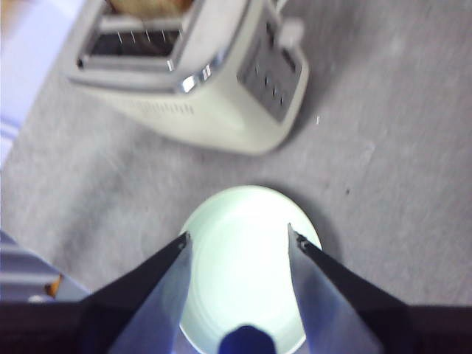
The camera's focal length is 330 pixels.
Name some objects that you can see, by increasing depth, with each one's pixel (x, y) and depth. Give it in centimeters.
- cream toaster: [229, 75]; 29.9 cm
- light green plate: [240, 276]; 40.1 cm

